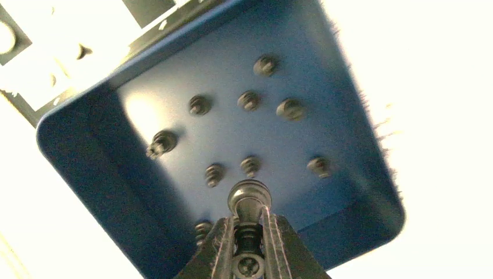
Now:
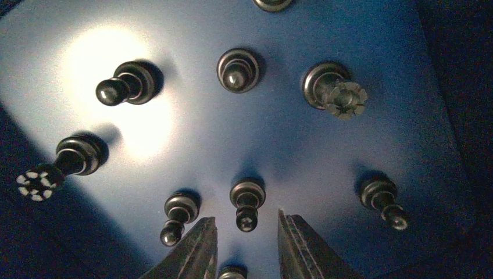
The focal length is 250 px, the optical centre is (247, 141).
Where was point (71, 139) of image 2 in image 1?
[161, 133]
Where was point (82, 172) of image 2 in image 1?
[165, 150]
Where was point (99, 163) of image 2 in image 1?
[173, 147]
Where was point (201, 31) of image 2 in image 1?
[232, 82]
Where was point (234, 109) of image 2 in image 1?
[246, 120]
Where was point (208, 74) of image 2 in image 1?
[234, 102]
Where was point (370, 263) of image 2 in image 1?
[320, 211]
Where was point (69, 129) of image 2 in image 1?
[158, 128]
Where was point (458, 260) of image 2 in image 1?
[366, 205]
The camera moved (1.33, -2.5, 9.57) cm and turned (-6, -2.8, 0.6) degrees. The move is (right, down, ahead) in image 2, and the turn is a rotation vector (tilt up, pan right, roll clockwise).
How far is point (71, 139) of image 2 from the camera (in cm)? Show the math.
In image 1: (161, 133)
Lens distortion: small
Without the rotation = (161, 133) rotated by (6, 2.8, -0.6) degrees = (174, 108)
Disparity in x = 174 - 71 = 103 px
Pixels from centre = 174 - 247 = -73 px
Depth = (focal length * move right - pixels from centre * move ahead) / disparity = (250 * 1.33 - (-73) * 9.57) / 103 = (332.5 - (-698.61)) / 103 = 1031.11 / 103 = 10.0 cm
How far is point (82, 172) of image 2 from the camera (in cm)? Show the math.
In image 1: (165, 150)
Lens distortion: small
Without the rotation = (165, 150) rotated by (6, 2.8, -0.6) degrees = (178, 125)
Disparity in x = 178 - 82 = 96 px
Pixels from centre = 178 - 247 = -69 px
Depth = (focal length * move right - pixels from centre * move ahead) / disparity = (250 * 1.33 - (-69) * 9.57) / 96 = (332.5 - (-660.33)) / 96 = 992.83 / 96 = 10.3 cm
